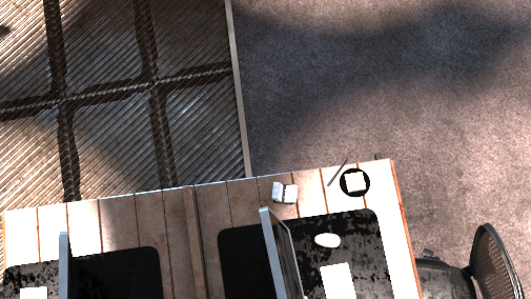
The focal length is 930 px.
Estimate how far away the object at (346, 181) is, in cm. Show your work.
Edges: (336, 171), (367, 192)
Physical span ≈ 16.1 cm
Apparent span = √((367 − 336)² + (192 − 171)²) = 37 px
Distance from the camera = focal length × physical span / apparent span = 930 × 16.1 / 37 = 404.7 cm
